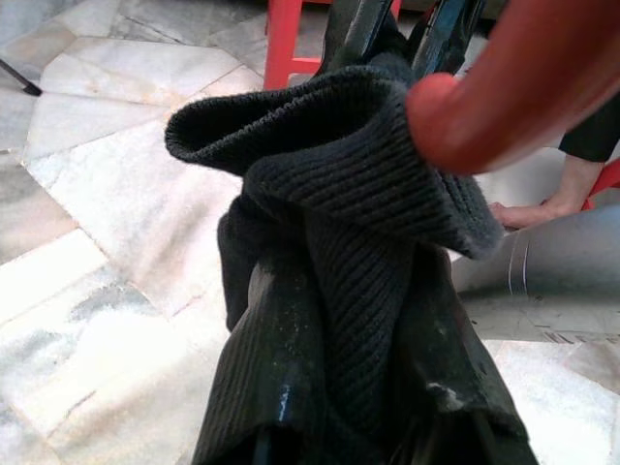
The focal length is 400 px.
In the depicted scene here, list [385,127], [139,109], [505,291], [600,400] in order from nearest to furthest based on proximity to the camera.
[385,127] < [505,291] < [600,400] < [139,109]

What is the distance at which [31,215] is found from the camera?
817mm

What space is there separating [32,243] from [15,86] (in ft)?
1.49

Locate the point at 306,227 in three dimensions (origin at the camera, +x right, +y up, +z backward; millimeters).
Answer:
(-2, 1, -68)

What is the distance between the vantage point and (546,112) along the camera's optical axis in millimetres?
58

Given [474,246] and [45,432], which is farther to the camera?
[45,432]

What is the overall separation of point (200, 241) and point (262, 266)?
0.81m

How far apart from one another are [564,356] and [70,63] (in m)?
1.39

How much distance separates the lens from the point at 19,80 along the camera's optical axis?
926 mm

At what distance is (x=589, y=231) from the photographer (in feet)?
0.81

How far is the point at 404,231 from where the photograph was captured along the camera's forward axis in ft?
0.19

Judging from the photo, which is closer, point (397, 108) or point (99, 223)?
point (397, 108)

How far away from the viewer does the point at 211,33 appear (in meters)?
1.18

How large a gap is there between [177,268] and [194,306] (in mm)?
89

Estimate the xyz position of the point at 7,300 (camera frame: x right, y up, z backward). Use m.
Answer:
(-0.579, -0.130, -0.728)

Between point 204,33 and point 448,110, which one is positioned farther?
point 204,33

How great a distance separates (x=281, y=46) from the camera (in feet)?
3.23

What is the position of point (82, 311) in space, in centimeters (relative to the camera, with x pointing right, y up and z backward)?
(-44.2, -15.2, -73.6)

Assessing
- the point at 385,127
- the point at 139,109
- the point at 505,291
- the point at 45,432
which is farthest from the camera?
the point at 139,109

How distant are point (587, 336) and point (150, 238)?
780mm

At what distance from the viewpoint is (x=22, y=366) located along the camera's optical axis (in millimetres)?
677

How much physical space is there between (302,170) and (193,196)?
2.907ft

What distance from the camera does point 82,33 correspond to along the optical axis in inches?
42.58
